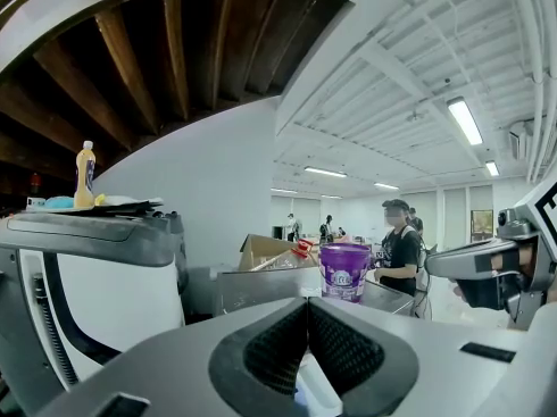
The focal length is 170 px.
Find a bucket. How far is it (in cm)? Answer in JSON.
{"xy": [343, 264], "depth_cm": 47.1}
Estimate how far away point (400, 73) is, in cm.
117.2
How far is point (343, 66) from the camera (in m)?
1.166
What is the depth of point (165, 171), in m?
1.217
